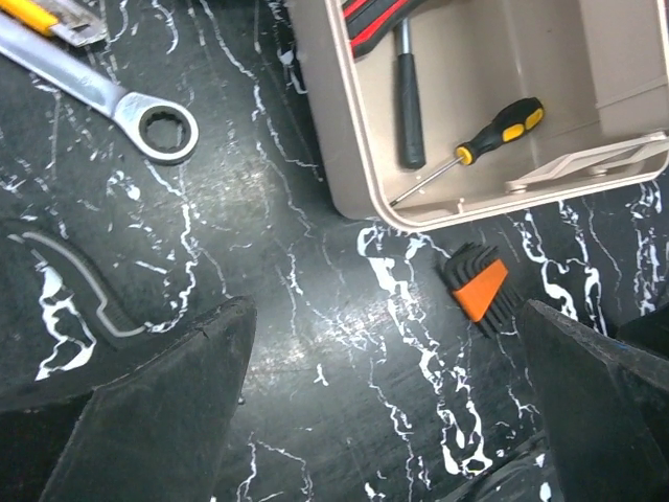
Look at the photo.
find the forward offset of the yellow-and-black screwdriver at (520,117) from the fingertips along the tool axis
Use a full sentence.
Answer: The forward distance from the fingertips along the tool axis to the yellow-and-black screwdriver at (520,117) is 22.2cm.
How far is the metal shaft at (442,169) beyond where the jaws currently end, along the gripper axis? Use a full sentence.
Answer: Depth-wise, along the approach, the metal shaft at (442,169) lies in front of the fingers by 18.6cm.
Tell me the sideways offset of the metal shaft at (442,169) relative to the end effector. Use a full sentence.
Answer: Taken left-right from the claw, the metal shaft at (442,169) is located 3.9cm to the right.
How big is the sideways gap from the hand to the yellow-and-black screwdriver at (520,117), and which way? Use a full sentence.
Answer: The lateral offset of the yellow-and-black screwdriver at (520,117) from the gripper fingertips is 10.0cm to the right.
